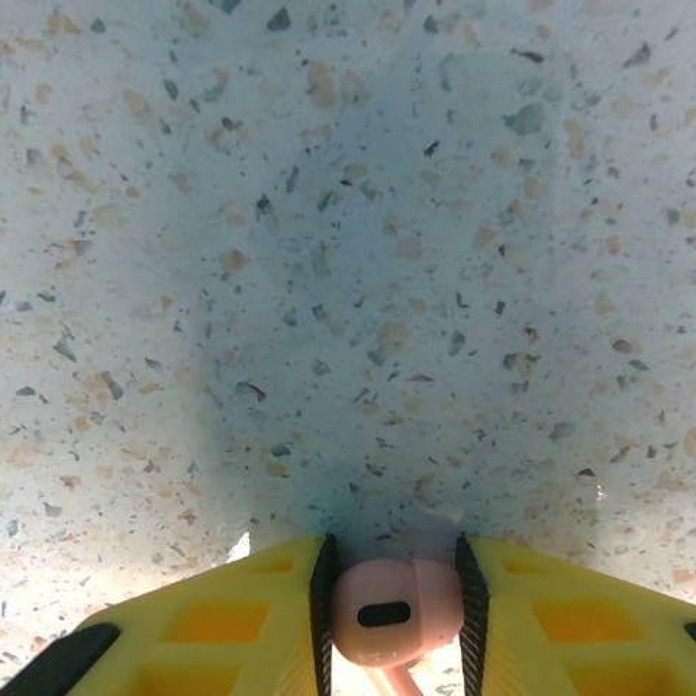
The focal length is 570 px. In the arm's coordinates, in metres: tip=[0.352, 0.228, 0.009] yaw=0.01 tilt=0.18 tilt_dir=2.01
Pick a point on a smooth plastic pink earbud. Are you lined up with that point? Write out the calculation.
Smooth plastic pink earbud: at (390, 608)
Spot straight below the gripper: (397, 564)
Error right in the picture ≈ 0.000 m
Error up in the picture ≈ 0.002 m
Picture right, in the arm's axes = (cos(yaw), sin(yaw)) = (cos(0.01), sin(0.01)) = (1.000, 0.010)
Picture up, in the arm's axes = (-sin(yaw), cos(yaw)) = (-0.010, 1.000)
Move = error right × picture right + error up × picture up = 0.000 × (1.000, 0.010) + 0.002 × (-0.010, 1.000) = (0.000, 0.002) m
Target = tip + move = (0.352, 0.228) + (0.000, 0.002) = (0.352, 0.230) m
Distance to move = √(0.000² + 0.002²) = 0.002 m
Lined up (within 0.02 m)? 0.002 < 0.02, so yes
